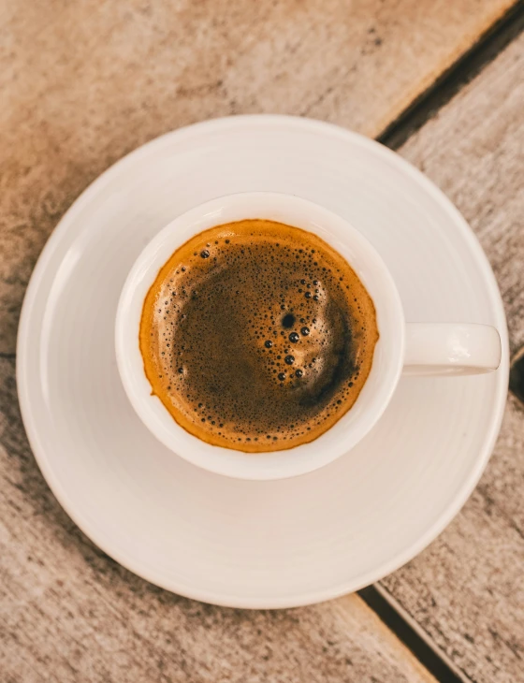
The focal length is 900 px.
the saucer rim @ x=398, y=556_width ... 14 centimetres
the white saucer @ x=220, y=509 width (real) ... 14 centimetres
the saucer rim @ x=398, y=556 observed depth ... 26 centimetres
